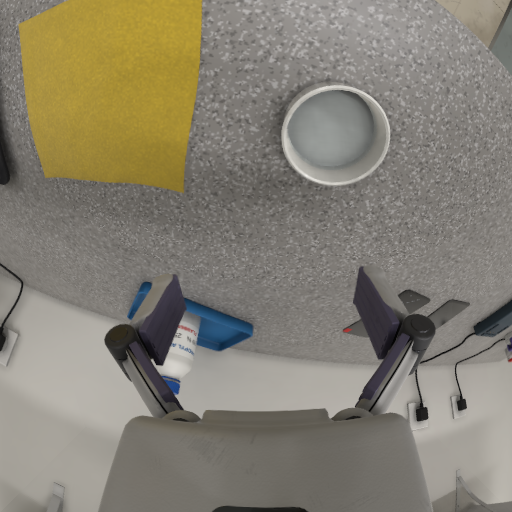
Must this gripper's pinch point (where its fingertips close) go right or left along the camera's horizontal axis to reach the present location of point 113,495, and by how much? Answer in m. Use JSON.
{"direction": "left", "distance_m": 0.036}

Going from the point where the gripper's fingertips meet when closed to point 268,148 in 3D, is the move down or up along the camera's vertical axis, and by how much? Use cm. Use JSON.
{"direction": "up", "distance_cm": 10.3}

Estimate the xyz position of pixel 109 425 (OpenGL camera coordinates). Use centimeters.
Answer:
(-27.7, -32.1, -34.7)

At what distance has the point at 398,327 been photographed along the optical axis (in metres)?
0.094

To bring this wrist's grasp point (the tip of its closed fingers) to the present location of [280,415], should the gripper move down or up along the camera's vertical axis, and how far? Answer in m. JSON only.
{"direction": "down", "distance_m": 0.022}

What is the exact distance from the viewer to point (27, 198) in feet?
0.770

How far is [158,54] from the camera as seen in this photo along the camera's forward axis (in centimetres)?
13.0

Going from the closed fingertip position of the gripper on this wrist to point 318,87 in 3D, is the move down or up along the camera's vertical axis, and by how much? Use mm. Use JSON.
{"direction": "up", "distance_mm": 121}

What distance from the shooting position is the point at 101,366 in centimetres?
41.3

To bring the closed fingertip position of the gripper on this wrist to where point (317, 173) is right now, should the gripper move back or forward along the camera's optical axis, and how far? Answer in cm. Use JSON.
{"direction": "forward", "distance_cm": 4.7}

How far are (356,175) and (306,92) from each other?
7.2cm

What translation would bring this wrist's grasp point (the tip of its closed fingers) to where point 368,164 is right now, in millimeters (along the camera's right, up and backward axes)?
(77, 86, -32)

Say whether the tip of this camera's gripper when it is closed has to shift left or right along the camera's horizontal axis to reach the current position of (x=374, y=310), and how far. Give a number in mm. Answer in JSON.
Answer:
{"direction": "right", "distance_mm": 48}

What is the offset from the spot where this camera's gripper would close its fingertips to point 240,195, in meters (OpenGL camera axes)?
(-0.021, 0.073, -0.092)

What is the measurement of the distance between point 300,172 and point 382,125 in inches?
2.72

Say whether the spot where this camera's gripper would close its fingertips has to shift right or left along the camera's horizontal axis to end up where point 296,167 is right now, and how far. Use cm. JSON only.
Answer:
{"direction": "right", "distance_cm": 2.2}

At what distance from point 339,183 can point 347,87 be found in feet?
0.238

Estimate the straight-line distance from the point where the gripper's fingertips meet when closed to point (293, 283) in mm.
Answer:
195

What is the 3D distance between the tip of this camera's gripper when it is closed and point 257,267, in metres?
0.170

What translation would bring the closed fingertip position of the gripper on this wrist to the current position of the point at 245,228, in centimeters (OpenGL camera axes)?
(-1.7, 4.6, -12.3)
